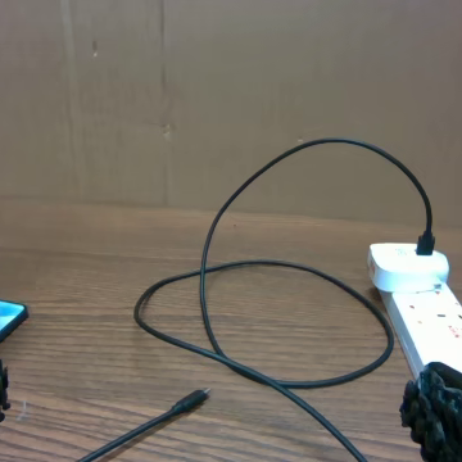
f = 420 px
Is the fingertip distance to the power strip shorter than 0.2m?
no
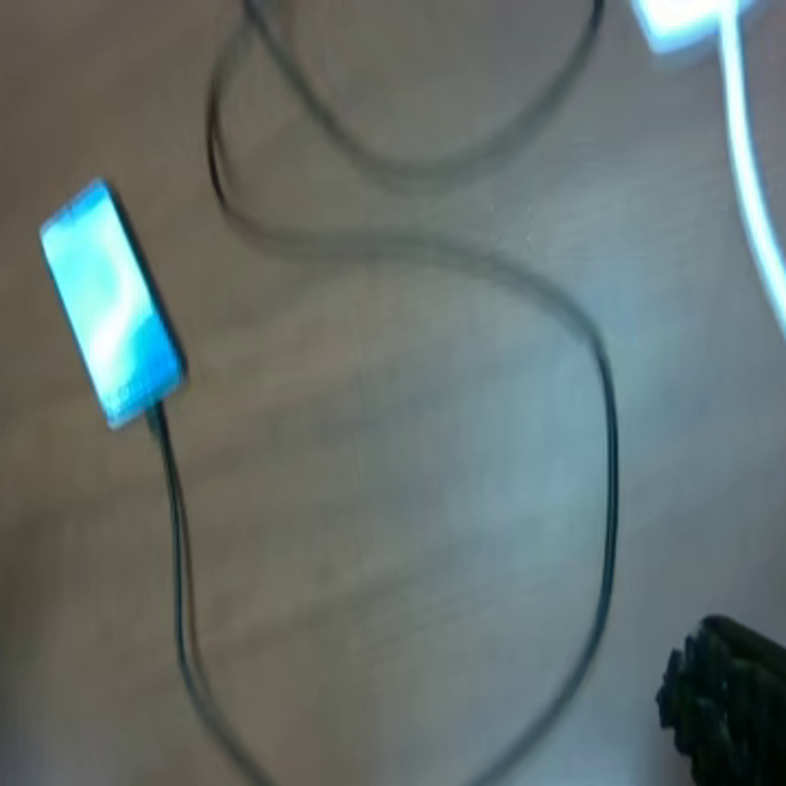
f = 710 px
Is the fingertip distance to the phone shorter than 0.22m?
no
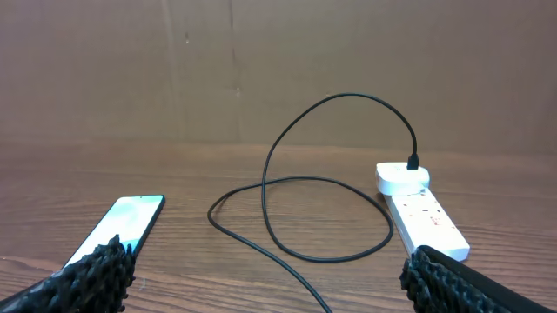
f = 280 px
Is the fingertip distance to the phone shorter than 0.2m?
no
